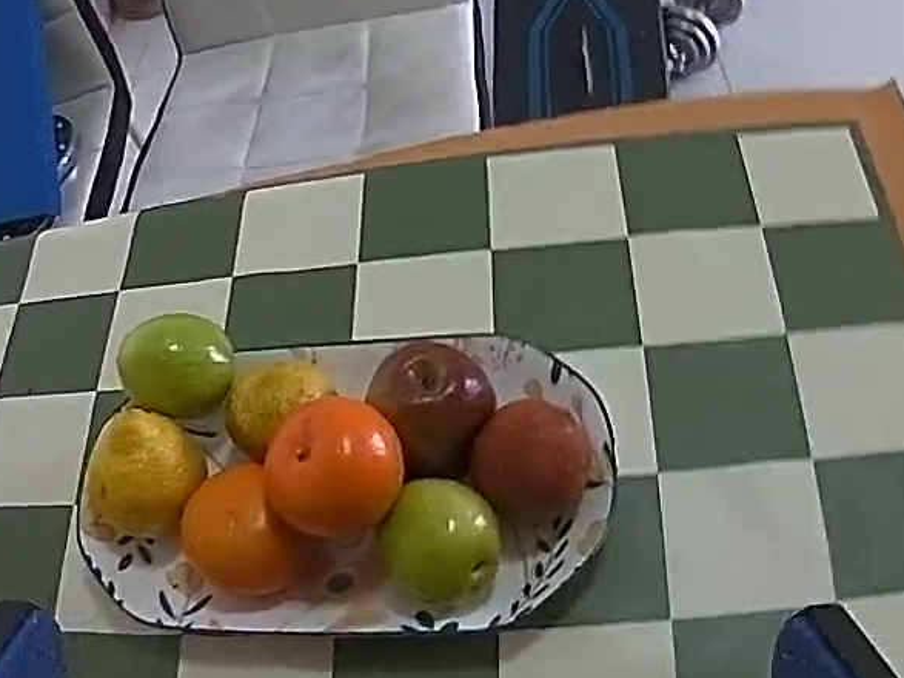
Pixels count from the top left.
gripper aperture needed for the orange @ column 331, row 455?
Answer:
roughly 59 millimetres
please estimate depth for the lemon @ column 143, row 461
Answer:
roughly 440 millimetres
